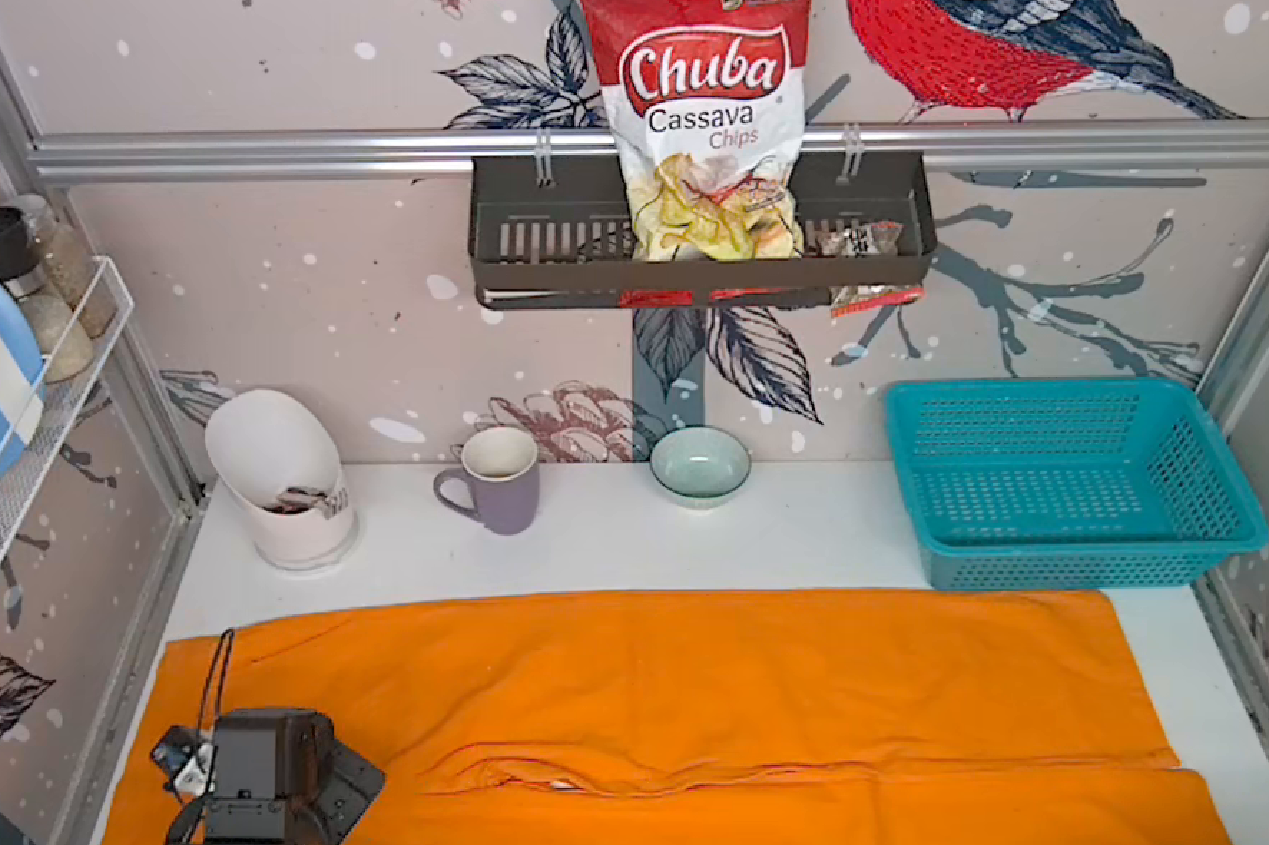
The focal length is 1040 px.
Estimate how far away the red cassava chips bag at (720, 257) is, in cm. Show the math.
Edges: (636, 257), (804, 257)
Physical size ≈ 14.4 cm
Apparent size = 804 − 636 = 168 px
Depth = focal length × physical size ÷ apparent size = 1040 × 14.4 ÷ 168 = 89.1 cm
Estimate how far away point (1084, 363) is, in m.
1.20
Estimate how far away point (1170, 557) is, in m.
1.16
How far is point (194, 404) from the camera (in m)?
1.20
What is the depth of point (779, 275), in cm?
90.2
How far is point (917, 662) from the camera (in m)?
1.07
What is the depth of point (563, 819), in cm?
96.0
